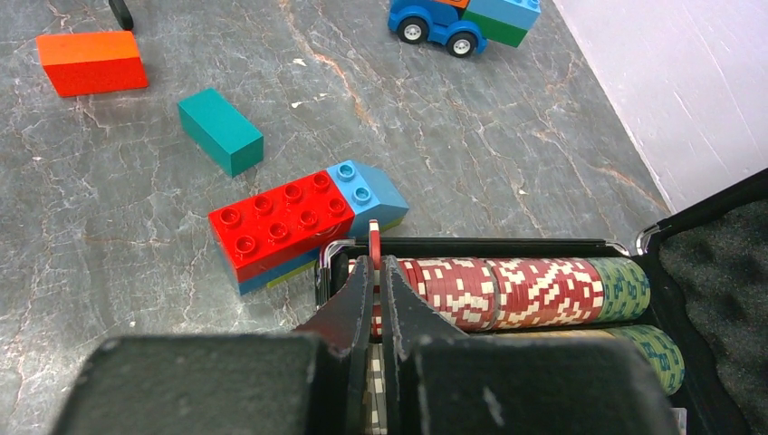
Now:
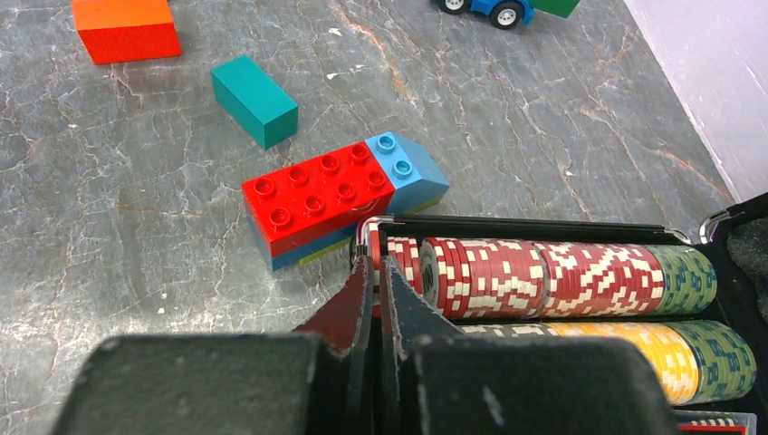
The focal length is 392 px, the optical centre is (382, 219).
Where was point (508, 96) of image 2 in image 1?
[464, 120]
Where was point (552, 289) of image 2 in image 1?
[503, 303]
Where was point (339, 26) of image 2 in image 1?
[303, 57]
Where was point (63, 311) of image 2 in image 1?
[28, 344]
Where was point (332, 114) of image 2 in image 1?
[297, 141]
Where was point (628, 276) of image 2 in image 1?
[572, 288]
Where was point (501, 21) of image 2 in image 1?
[457, 50]
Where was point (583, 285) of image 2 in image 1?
[531, 297]
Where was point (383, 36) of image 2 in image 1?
[346, 66]
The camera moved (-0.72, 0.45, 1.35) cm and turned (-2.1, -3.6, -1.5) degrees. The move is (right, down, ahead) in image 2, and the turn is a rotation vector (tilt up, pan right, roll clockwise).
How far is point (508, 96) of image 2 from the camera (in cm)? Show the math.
Same point in image 1: (464, 120)
Lens distortion: small
Without the rotation = (464, 120) rotated by (2.1, 3.6, 1.5) degrees = (494, 105)
Parallax in x = 494 - 508 = -14 px
Pixels from centre = 494 - 382 = 112 px
Depth = (focal length * move right - pixels from centre * move ahead) / parallax = (392 * (-0.72) - 112 * 1.35) / (-14) = (-282.24 - 151.2) / (-14) = -433.44 / (-14) = 31.0 cm
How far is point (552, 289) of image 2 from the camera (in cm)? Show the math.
Same point in image 1: (503, 303)
Lens distortion: small
Without the rotation = (503, 303) rotated by (2.1, 3.6, 1.5) degrees = (527, 293)
Parallax in x = 527 - 552 = -25 px
Pixels from centre = 527 - 382 = 145 px
Depth = (focal length * move right - pixels from centre * move ahead) / parallax = (392 * (-0.72) - 145 * 1.35) / (-25) = (-282.24 - 195.75) / (-25) = -477.99 / (-25) = 19.1 cm
